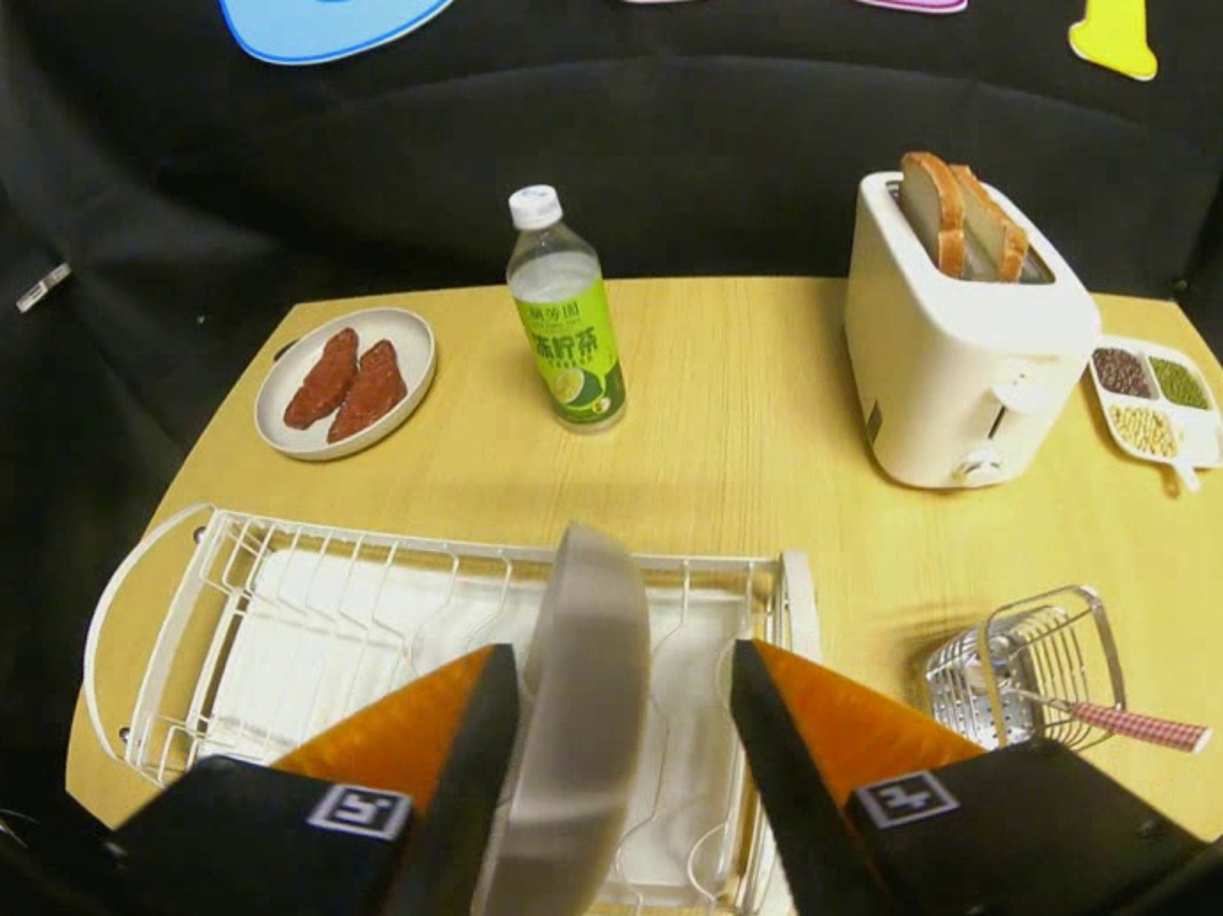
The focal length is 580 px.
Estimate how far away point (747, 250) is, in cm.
58.8
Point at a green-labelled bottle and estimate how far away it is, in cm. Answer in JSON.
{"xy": [566, 321], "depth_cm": 35.5}
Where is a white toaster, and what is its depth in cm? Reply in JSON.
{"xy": [961, 351], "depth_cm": 26.4}
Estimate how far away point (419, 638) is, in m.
0.327
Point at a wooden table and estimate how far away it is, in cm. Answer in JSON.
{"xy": [750, 466], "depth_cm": 41.0}
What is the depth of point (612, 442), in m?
0.444
